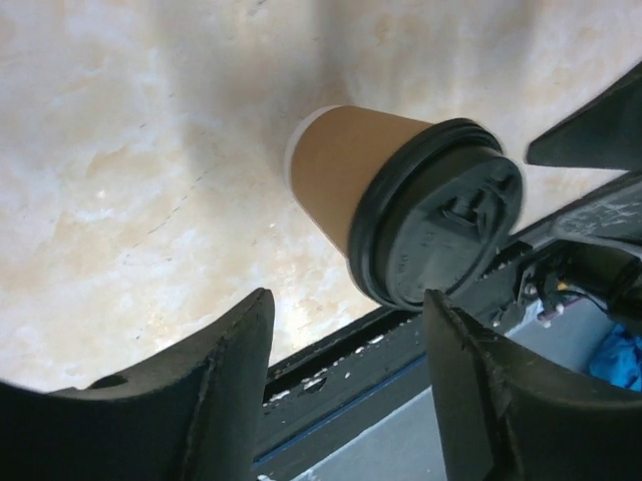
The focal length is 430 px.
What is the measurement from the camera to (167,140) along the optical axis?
204mm

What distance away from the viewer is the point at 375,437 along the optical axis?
44.6cm

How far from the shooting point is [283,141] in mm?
236

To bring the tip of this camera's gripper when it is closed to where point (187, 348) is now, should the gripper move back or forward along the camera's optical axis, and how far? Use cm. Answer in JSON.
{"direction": "back", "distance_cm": 5.5}

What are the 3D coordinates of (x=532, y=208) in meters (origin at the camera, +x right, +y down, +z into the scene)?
(0.206, -0.031, 0.409)

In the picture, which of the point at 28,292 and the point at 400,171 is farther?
the point at 28,292

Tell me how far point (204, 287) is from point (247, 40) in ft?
0.44

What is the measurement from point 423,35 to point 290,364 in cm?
24.3

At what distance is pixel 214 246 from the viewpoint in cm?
24.4

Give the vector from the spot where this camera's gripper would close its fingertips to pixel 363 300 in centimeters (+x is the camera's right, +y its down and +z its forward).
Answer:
(2.5, 2.7, 19.0)

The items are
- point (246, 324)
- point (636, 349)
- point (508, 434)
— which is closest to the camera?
point (508, 434)

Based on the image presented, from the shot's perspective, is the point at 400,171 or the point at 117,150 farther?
the point at 117,150

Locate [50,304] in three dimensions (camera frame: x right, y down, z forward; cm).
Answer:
(-12.8, 3.0, 21.3)

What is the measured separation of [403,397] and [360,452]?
0.240ft

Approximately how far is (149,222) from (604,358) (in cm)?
81.4

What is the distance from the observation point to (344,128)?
20.9 centimetres

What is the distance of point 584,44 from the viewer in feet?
1.09

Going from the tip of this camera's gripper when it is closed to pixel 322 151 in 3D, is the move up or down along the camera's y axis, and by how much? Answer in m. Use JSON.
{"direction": "up", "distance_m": 0.062}

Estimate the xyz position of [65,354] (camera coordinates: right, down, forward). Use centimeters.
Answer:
(-13.1, 5.9, 22.9)

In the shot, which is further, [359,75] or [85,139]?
[359,75]

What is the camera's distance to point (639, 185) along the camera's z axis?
15.5 centimetres

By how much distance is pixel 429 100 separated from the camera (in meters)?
0.28

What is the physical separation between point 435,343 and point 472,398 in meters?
0.04

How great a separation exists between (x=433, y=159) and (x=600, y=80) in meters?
0.31

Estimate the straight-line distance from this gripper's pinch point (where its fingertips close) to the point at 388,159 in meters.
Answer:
0.06

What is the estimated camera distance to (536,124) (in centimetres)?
34.8

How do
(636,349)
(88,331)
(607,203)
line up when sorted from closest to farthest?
(607,203), (88,331), (636,349)
